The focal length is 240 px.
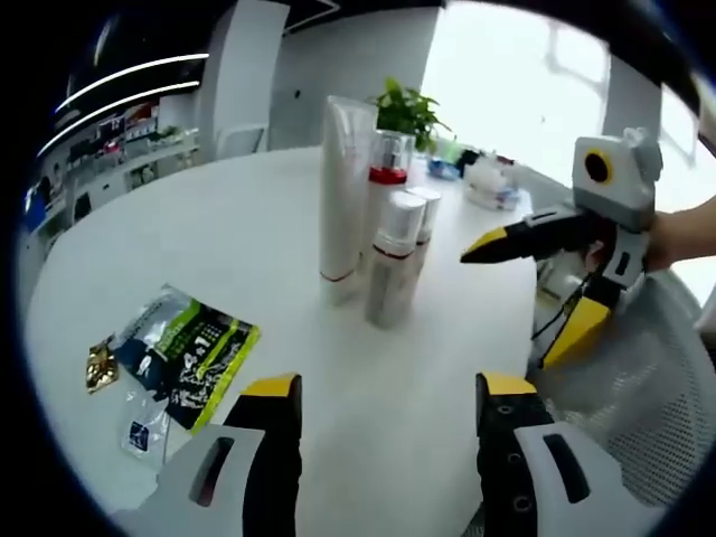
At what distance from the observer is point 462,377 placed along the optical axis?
191 millimetres

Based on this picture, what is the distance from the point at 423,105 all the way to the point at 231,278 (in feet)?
2.880

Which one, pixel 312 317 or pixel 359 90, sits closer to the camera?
pixel 312 317

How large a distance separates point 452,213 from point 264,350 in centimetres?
50.7

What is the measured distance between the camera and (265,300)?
0.738ft

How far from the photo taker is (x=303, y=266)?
28.1cm

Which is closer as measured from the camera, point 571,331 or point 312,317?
point 571,331

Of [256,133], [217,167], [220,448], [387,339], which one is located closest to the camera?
[220,448]

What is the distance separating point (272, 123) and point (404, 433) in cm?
363.8

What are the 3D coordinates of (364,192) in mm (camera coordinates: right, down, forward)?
(-15, -70, 194)

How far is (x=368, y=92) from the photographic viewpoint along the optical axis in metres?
2.030

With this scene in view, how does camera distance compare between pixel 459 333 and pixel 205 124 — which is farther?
pixel 205 124

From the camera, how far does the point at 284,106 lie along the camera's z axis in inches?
93.78

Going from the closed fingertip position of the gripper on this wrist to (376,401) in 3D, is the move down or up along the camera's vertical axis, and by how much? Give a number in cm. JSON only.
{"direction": "down", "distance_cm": 4.6}

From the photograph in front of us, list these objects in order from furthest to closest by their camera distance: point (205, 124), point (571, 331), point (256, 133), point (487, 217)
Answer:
point (205, 124), point (256, 133), point (487, 217), point (571, 331)

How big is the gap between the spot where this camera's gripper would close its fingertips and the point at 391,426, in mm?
66

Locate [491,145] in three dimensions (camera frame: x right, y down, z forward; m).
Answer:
(1.021, -1.195, 1.788)

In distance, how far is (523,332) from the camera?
0.811 ft

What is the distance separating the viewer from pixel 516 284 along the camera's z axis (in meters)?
0.334

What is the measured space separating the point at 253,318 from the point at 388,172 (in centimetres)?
18.6

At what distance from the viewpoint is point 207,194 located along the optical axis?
44.1 cm

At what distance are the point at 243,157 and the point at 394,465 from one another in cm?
115.5

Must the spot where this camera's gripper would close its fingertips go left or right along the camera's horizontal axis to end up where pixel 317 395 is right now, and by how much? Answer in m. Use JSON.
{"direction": "left", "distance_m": 0.046}

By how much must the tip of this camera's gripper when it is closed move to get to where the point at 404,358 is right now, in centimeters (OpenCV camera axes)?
(2.3, 2.3, 7.6)

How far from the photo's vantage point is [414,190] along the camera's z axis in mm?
185

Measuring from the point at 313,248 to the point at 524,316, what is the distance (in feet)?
0.989

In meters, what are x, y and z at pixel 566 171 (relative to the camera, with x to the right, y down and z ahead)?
(1.671, -0.933, 1.497)
